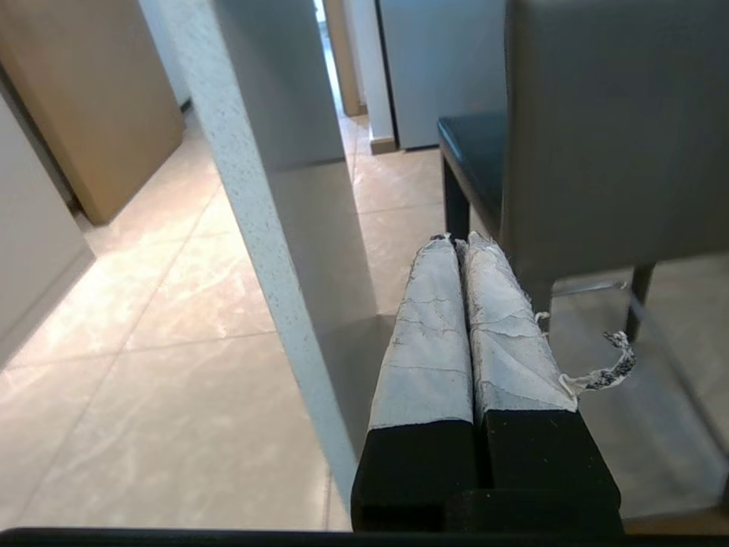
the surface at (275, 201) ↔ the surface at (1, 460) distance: 1.104m.
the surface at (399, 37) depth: 2.000m.
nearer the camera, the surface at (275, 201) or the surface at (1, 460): The surface at (275, 201).
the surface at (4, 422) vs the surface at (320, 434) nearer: The surface at (320, 434).
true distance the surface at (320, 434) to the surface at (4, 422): 1.012m.
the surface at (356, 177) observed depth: 2.115m.
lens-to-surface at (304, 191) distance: 0.610m.
